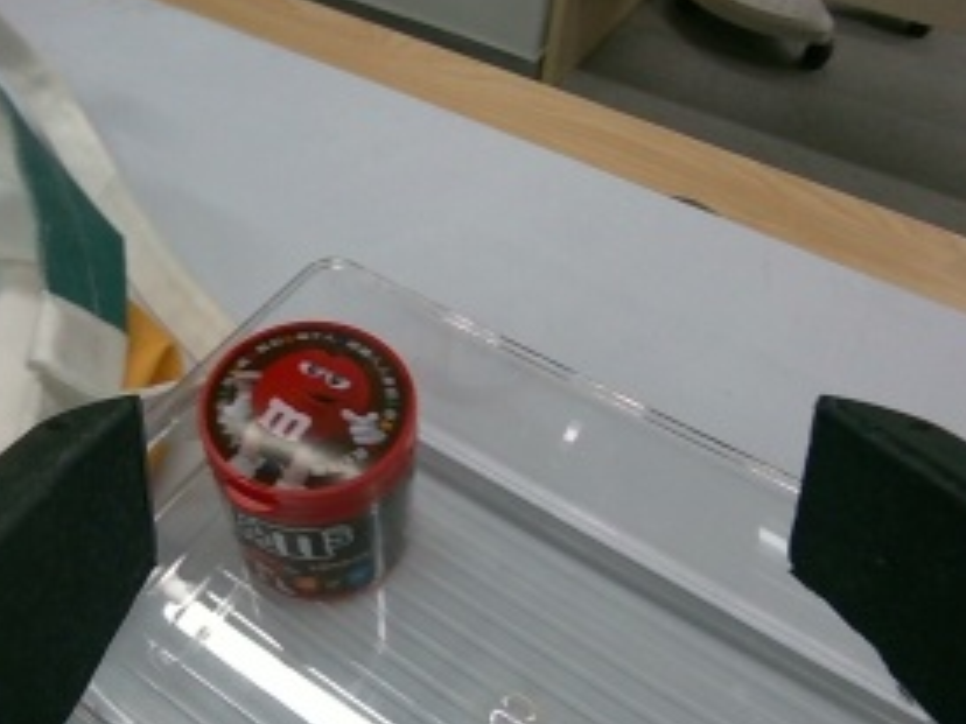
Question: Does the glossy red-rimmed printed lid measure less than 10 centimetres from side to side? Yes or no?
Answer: Yes.

